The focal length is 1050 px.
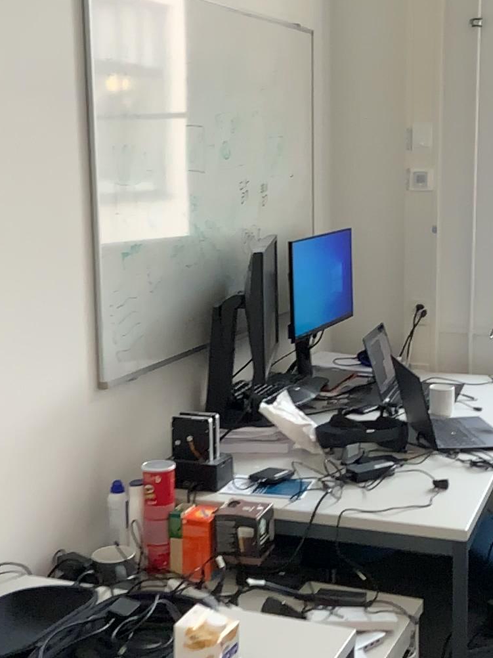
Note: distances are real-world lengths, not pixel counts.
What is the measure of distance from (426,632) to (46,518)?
35.9 inches

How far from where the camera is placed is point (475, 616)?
126 inches

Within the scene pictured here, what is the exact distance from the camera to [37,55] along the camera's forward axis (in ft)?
7.58

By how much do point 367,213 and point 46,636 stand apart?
8.52 ft

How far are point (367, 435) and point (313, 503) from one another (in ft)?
1.82

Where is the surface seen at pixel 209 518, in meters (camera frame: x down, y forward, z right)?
(0.44, 2.46, -0.08)

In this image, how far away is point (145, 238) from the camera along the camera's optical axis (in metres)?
2.78

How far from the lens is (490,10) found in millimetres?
3822

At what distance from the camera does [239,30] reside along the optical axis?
326cm

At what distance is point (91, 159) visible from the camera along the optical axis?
2487mm

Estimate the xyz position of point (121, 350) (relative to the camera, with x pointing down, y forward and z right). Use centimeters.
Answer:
(6, 270, -32)

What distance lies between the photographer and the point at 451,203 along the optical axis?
394 cm

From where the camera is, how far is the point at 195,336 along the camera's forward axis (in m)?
3.08

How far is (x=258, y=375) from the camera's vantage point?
10.9 ft

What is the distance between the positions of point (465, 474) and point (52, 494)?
3.45 feet

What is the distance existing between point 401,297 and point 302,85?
0.92 meters

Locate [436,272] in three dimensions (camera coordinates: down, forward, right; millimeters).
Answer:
(-219, 4017, 733)
